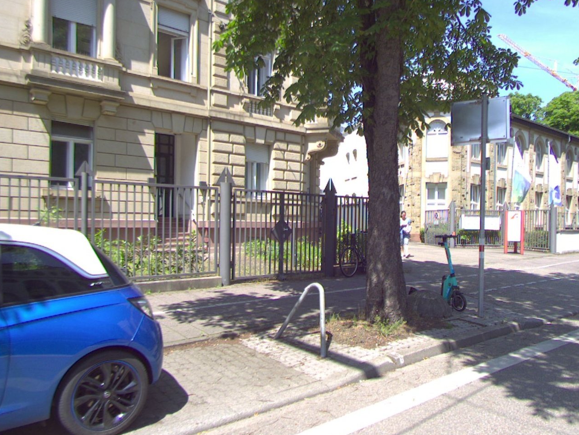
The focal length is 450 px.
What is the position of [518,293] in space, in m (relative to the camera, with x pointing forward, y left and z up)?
(9.44, -4.84, -1.56)

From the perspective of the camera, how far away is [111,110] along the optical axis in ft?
44.0

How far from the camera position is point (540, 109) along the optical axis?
163ft

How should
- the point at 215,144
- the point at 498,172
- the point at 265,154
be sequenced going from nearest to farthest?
1. the point at 215,144
2. the point at 265,154
3. the point at 498,172

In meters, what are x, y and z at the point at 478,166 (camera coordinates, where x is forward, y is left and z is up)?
(26.51, -11.20, 2.89)

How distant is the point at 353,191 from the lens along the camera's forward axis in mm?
38052

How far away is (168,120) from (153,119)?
1.57ft

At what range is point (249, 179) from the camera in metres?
17.3

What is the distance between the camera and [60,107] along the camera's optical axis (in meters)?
12.9

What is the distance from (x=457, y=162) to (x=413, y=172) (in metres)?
2.48

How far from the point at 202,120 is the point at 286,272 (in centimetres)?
734

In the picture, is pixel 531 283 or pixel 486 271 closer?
pixel 531 283

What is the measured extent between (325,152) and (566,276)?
10.5 meters

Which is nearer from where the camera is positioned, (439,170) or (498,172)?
(439,170)

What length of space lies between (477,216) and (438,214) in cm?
187

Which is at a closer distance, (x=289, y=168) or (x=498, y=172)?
(x=289, y=168)

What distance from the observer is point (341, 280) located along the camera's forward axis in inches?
405

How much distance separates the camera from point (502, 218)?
21.8 m

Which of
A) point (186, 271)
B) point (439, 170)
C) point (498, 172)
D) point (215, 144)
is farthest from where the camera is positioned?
point (498, 172)

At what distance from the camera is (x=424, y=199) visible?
25978 mm

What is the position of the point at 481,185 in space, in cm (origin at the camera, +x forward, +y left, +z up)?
(2694, -1155, 189)

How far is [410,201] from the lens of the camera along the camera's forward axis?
26470mm

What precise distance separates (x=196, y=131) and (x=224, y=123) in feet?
3.38
